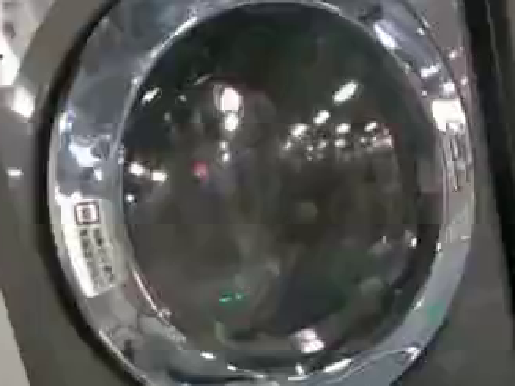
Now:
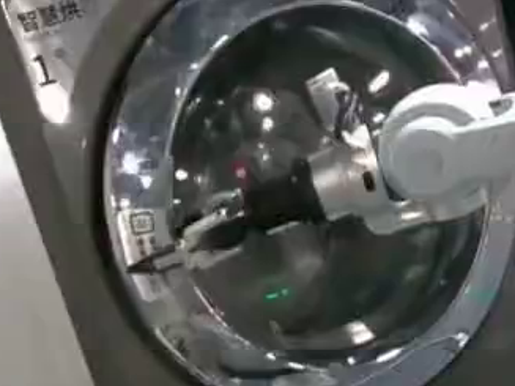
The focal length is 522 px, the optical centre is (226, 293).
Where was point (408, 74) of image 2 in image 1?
[375, 87]
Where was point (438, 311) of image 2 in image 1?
[390, 323]
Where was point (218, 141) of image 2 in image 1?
[176, 136]
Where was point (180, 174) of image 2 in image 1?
[134, 168]
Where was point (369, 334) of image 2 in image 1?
[319, 344]
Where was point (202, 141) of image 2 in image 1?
[159, 135]
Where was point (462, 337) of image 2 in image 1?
[413, 352]
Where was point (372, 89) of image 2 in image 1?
[338, 98]
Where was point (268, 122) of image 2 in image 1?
[230, 122]
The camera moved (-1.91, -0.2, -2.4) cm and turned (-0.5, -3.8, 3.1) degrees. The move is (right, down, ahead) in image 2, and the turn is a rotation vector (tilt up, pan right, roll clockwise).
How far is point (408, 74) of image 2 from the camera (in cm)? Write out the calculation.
Match in image 1: (375, 87)
Lens distortion: small
Corrected for the turn = (375, 87) rotated by (0.5, 3.8, -3.1) degrees = (402, 68)
Shift in x = 402 - 408 = -6 px, too small to triangulate
Depth by eye ~ 64.9 cm
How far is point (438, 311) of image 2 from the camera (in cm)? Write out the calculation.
Match in image 1: (390, 323)
Lens distortion: small
Corrected for the turn = (390, 323) rotated by (0.5, 3.8, -3.1) degrees = (430, 309)
Shift in x = 430 - 438 = -8 px, too small to triangulate
Depth by eye ~ 68.1 cm
